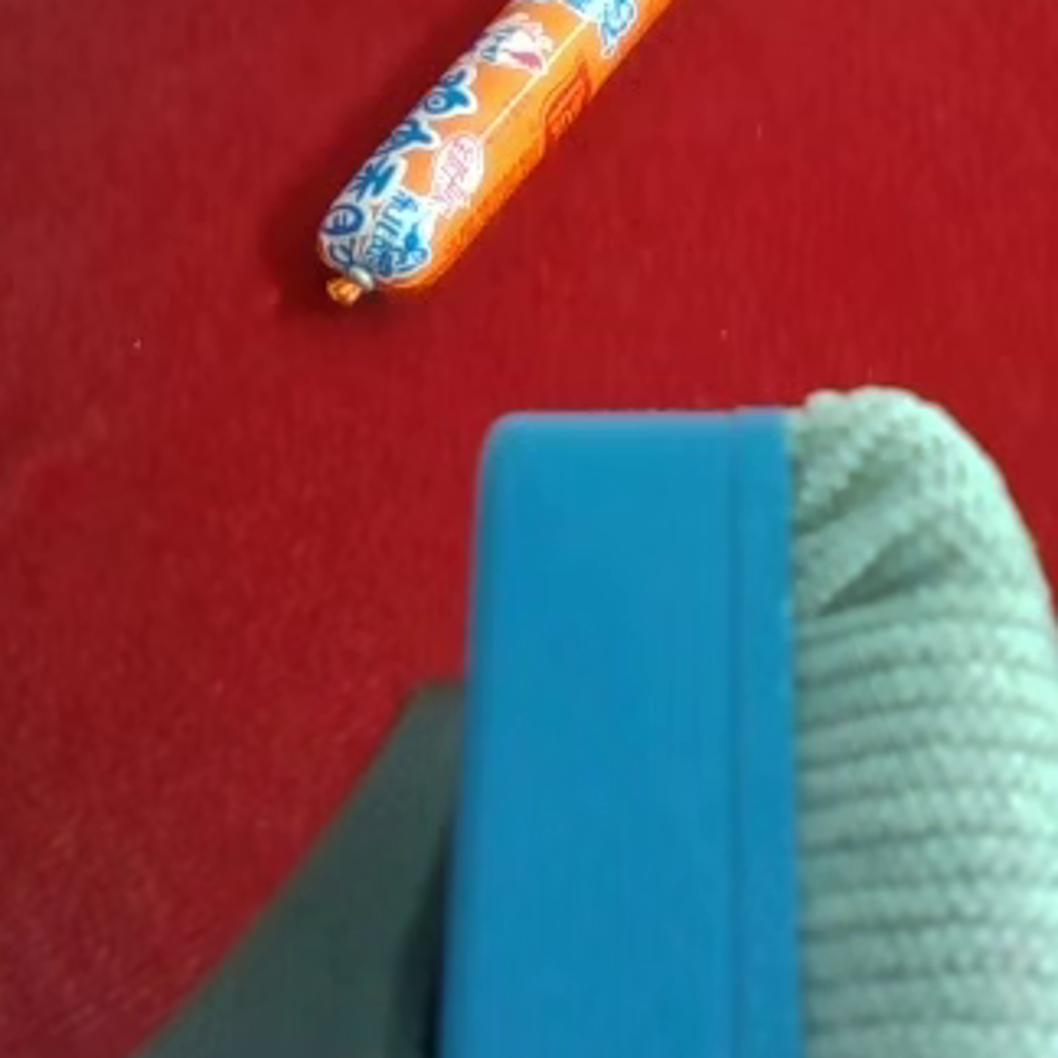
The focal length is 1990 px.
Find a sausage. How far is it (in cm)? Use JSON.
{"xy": [543, 66], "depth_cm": 45.4}
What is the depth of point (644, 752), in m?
0.083
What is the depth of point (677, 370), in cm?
46.5
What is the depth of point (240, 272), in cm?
42.5
